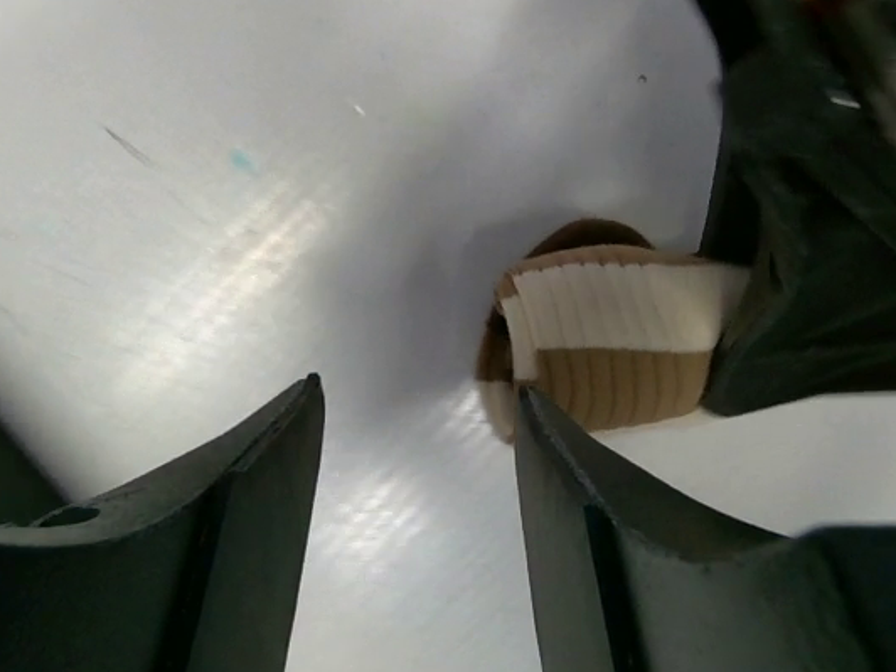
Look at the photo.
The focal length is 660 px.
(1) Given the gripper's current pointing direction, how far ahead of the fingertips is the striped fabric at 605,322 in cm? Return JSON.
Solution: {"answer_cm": 2.8}
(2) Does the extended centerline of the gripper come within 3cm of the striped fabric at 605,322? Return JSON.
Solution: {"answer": false}
